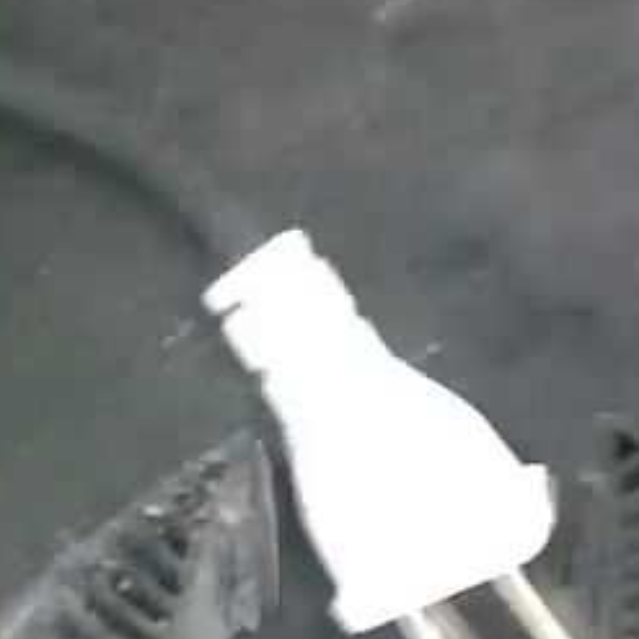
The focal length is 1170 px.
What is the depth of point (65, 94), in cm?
11.4
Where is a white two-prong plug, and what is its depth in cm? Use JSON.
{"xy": [386, 469], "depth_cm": 12.0}
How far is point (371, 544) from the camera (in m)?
0.12
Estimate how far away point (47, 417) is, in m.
0.12
